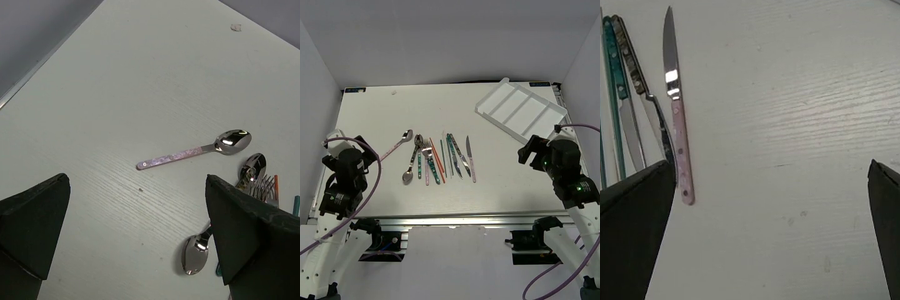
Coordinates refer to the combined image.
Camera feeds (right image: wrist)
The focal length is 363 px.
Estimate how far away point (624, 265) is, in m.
0.104
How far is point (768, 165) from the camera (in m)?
0.368
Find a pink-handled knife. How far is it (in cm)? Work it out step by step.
Location: (676, 110)
Endpoints: (665, 18), (687, 204)
Span in the image = √((687 - 665)² + (204 - 18)²) = 187 px
Real span ≈ 22.2 cm
Distance = focal length · real span / span in the image = 363 · 22.2 / 187 = 43.1 cm
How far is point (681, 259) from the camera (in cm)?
38.5
